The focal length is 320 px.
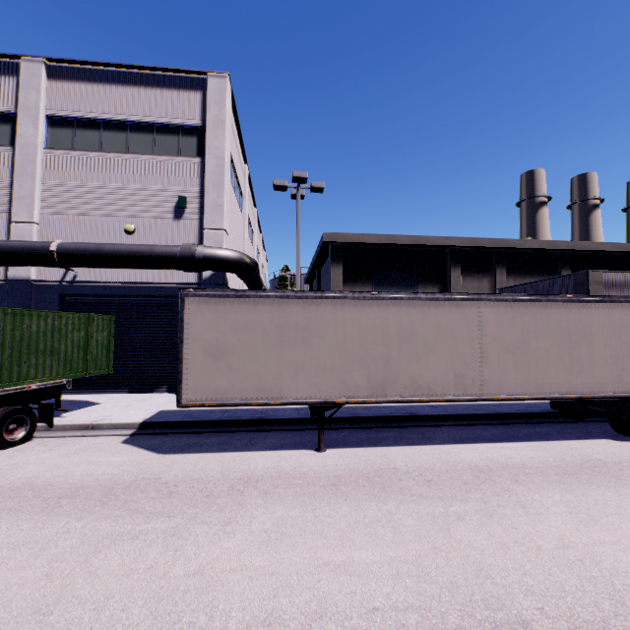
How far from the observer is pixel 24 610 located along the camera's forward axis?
3377mm

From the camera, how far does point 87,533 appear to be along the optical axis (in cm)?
469

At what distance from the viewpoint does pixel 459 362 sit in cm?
826

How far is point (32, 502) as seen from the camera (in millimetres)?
5531

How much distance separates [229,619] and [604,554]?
4908mm

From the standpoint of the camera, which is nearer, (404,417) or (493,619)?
(493,619)

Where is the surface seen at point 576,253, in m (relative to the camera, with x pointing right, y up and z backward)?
(22.92, 5.40, -27.62)

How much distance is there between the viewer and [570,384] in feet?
28.0

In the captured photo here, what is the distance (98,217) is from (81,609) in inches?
588

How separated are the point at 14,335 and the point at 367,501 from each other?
9.99 meters

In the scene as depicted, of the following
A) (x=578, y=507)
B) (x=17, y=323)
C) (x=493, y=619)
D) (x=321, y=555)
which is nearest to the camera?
(x=493, y=619)

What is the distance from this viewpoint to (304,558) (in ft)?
13.7

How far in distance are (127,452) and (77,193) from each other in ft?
40.4

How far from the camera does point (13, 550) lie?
4305 mm

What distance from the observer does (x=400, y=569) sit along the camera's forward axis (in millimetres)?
3984

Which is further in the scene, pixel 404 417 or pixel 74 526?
pixel 404 417

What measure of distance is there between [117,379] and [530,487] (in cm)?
1522

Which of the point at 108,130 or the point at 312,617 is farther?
the point at 108,130

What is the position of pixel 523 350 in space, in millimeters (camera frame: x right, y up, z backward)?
(5592, -965, -8461)

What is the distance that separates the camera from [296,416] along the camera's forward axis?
10156 mm

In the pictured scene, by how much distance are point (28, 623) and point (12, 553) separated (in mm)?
1534

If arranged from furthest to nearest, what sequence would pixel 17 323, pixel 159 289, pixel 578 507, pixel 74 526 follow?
pixel 159 289
pixel 17 323
pixel 578 507
pixel 74 526

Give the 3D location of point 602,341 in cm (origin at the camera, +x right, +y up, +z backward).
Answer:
(797, -72, -872)
